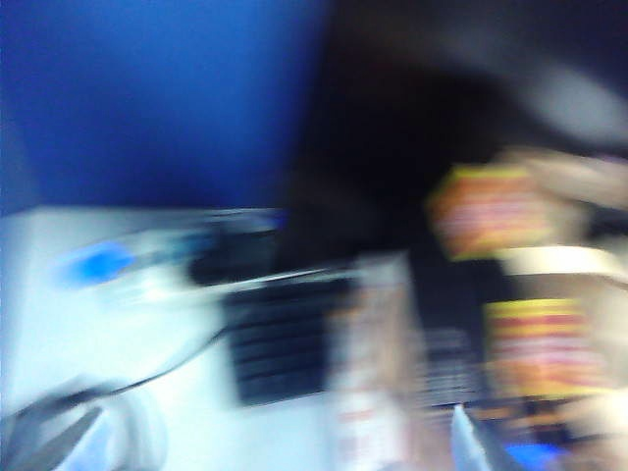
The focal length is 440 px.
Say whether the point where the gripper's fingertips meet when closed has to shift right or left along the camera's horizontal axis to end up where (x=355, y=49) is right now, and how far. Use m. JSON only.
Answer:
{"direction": "right", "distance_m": 0.030}

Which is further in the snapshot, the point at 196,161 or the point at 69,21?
the point at 196,161

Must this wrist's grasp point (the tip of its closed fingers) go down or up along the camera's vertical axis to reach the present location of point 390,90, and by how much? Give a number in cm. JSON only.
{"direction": "up", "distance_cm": 13.8}

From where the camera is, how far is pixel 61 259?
54.1cm

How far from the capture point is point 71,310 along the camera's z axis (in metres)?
0.51

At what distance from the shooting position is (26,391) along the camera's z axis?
45.1 cm

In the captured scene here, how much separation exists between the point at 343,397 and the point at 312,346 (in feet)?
0.24

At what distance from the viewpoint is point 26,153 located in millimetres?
489

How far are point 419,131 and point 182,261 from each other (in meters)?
0.34

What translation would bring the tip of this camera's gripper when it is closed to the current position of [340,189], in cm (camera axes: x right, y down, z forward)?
(2.4, -7.8, 28.6)

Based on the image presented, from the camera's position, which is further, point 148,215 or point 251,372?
point 148,215

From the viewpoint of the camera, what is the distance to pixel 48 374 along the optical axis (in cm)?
46.6

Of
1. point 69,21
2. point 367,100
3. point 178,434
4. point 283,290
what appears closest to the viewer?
point 367,100

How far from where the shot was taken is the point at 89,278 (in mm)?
536

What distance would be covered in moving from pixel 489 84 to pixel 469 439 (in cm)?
30.0

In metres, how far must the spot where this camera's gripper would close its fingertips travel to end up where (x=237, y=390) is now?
0.43

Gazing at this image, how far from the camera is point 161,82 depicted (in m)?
0.46

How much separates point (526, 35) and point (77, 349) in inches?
20.29

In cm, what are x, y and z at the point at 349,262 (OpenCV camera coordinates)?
(3.0, 2.9, 49.1)

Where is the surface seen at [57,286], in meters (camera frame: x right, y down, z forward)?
(-0.309, 0.058, 0.522)

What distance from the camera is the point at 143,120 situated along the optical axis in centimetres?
49.1

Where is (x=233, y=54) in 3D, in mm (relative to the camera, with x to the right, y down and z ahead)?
(-91, -186, 456)

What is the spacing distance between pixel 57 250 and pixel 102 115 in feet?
0.61

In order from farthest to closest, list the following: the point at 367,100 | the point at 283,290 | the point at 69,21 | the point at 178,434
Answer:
the point at 283,290 > the point at 178,434 > the point at 69,21 > the point at 367,100

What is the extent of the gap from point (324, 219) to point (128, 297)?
257mm

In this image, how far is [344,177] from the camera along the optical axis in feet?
1.20

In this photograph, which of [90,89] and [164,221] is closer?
[90,89]
